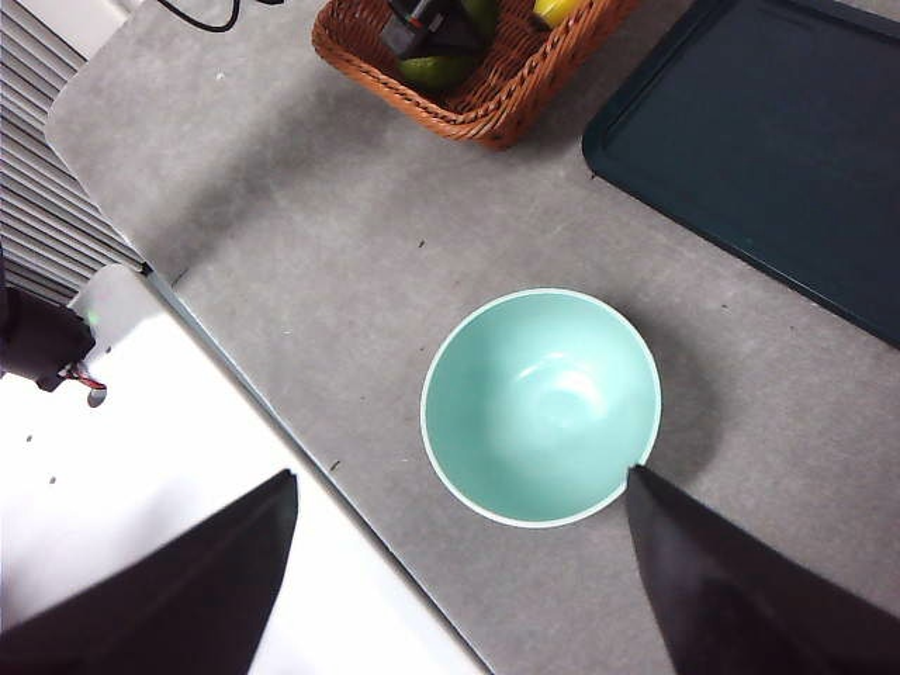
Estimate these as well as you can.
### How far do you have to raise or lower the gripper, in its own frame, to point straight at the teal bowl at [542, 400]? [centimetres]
For the arm to point straight at the teal bowl at [542, 400], its up/down shift in the gripper's frame is 9.4 centimetres down.

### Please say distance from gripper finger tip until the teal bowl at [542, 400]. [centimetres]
I'd put it at 24.5 centimetres.

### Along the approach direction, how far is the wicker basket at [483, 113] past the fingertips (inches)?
11.6 inches or so.

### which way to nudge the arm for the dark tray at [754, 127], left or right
Right, judging by the image.

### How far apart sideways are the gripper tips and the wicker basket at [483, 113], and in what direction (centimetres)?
For the wicker basket at [483, 113]: 1.3 centimetres to the right.

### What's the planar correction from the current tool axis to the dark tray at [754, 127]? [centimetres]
To line the gripper up with the dark tray at [754, 127] in its own frame, it should move 17.3 centimetres to the right and 5.1 centimetres up.

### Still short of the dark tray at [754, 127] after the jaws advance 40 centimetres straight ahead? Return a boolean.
False

